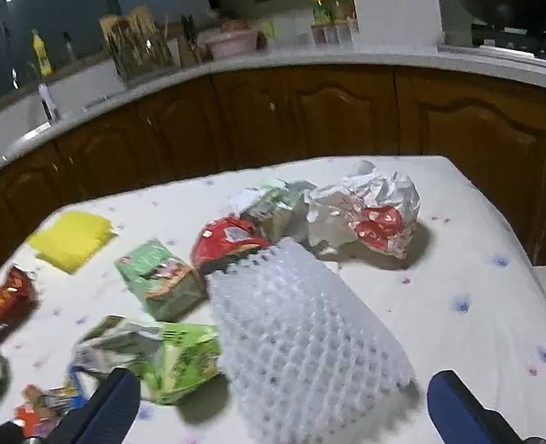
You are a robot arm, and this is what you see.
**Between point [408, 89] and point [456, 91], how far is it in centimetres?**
Taking depth into account, point [456, 91] and point [408, 89] are 12.9 cm apart.

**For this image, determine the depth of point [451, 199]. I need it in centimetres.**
The estimated depth of point [451, 199] from the camera is 33.5 cm.

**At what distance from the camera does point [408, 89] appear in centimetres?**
From the lens, point [408, 89] is about 77.6 cm away.

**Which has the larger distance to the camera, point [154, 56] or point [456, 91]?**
When point [154, 56] and point [456, 91] are compared by camera distance, the farther is point [154, 56].

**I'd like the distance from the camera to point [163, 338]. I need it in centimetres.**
In camera coordinates, point [163, 338] has a depth of 21.2 cm.

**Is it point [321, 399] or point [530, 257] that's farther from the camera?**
Of point [321, 399] and point [530, 257], the one farther from the camera is point [530, 257].

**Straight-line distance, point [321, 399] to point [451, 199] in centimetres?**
From point [321, 399] to point [451, 199] it is 26.6 cm.

